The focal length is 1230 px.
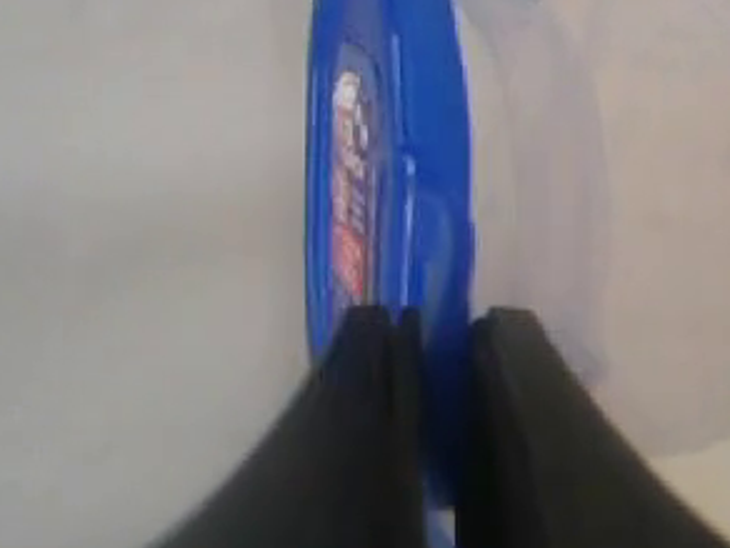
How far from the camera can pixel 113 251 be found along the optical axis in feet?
1.630

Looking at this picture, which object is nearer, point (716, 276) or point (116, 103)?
point (716, 276)

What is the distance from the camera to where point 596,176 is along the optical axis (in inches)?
5.89

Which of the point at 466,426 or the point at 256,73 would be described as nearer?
the point at 466,426

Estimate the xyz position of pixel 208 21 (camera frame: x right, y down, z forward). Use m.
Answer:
(-0.063, -0.102, 0.495)

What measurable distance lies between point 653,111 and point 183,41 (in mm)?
364

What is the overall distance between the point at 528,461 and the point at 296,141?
430 millimetres

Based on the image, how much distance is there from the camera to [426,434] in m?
0.096

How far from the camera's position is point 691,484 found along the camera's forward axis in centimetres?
42.5

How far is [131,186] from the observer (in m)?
0.496

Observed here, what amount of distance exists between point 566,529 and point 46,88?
1.432 ft

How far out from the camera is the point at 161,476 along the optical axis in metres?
0.512

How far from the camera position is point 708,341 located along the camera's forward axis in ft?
0.535

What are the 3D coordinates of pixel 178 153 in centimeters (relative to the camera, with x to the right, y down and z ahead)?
(-7.5, -4.8, 49.9)

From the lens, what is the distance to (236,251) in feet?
1.668

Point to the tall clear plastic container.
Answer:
(713,233)

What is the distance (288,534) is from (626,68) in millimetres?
96

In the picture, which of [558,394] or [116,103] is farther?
[116,103]
